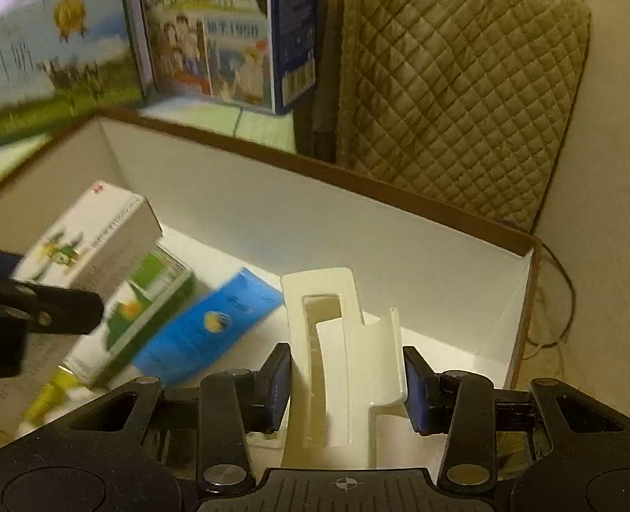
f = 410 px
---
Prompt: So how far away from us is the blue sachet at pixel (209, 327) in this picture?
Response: 0.283 meters

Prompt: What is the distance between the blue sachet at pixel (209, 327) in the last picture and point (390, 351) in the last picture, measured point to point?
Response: 0.183 meters

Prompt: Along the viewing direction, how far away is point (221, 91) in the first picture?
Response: 0.495 meters

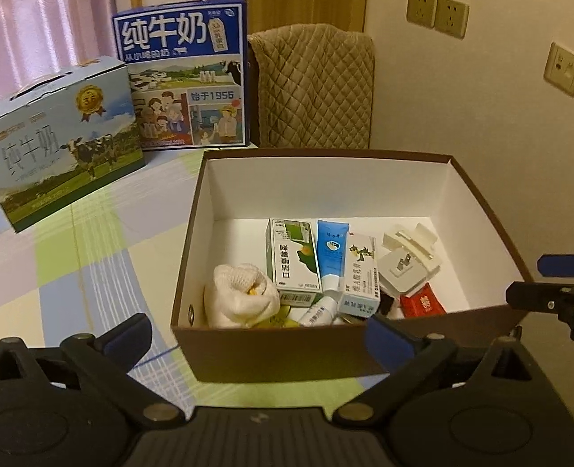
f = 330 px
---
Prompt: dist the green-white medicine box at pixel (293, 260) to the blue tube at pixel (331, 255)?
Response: 0.064 meters

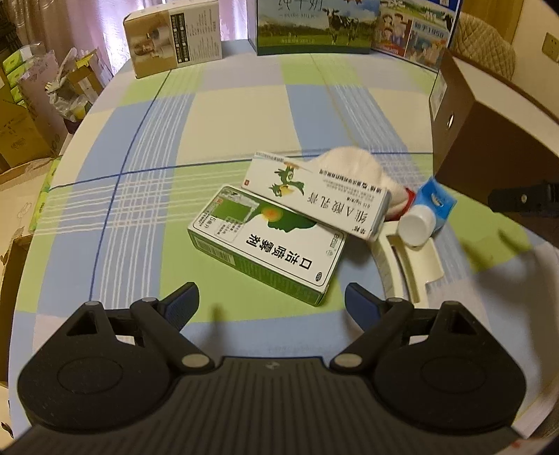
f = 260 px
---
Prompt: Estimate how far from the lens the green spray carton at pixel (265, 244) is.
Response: 0.190 meters

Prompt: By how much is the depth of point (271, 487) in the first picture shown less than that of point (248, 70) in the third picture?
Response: 0.361 meters

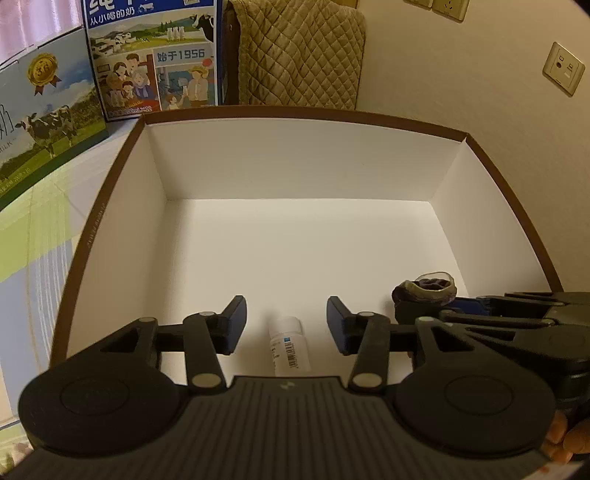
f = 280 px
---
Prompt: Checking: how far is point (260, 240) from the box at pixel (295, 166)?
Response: 0.084 meters

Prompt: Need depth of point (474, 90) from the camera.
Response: 0.465 meters

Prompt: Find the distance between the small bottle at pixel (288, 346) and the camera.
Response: 0.195 meters

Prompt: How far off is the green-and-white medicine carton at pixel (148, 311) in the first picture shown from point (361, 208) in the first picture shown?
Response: 0.158 meters

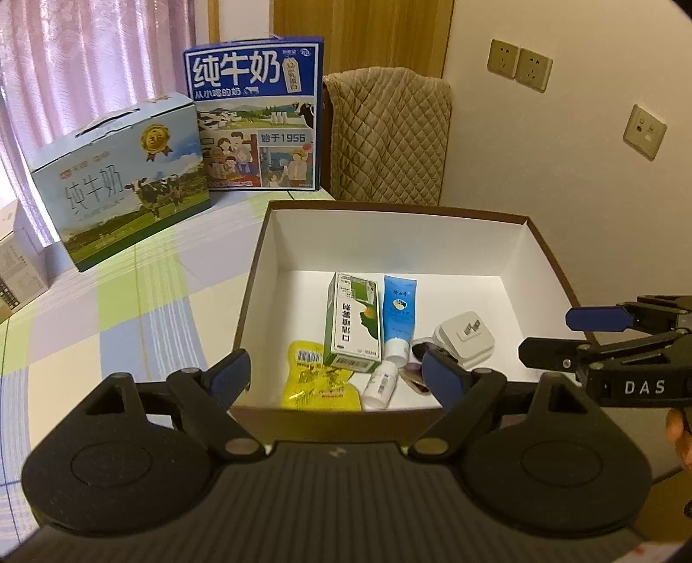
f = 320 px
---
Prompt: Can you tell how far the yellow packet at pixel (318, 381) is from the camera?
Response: 0.316 meters

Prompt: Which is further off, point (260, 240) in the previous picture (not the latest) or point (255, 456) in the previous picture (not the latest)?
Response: Point (260, 240) in the previous picture (not the latest)

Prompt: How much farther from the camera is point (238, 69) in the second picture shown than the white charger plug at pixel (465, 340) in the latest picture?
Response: 0.166 meters

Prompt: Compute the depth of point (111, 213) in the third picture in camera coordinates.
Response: 0.242 meters

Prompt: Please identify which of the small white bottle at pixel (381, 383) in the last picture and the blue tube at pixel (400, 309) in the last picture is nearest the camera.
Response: The small white bottle

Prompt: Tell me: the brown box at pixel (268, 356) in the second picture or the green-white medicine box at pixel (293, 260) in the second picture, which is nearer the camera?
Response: The brown box

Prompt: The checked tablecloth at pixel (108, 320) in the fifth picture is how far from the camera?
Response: 0.367 meters

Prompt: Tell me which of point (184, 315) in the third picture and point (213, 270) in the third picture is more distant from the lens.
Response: Point (213, 270) in the third picture

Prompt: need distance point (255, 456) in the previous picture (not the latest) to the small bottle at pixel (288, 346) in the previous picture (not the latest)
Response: 0.163 meters

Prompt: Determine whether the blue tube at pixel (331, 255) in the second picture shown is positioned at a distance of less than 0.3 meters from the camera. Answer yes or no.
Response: No

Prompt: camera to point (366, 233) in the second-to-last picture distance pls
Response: 0.300 meters

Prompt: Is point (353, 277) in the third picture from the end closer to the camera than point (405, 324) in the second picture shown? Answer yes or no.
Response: Yes

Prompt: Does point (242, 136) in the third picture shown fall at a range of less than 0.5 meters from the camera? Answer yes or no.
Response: Yes

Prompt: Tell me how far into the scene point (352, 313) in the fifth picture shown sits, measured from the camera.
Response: 0.357 meters

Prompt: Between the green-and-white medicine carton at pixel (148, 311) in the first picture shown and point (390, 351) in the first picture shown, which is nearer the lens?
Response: Point (390, 351) in the first picture shown

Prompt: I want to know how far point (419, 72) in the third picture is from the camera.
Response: 0.472 meters

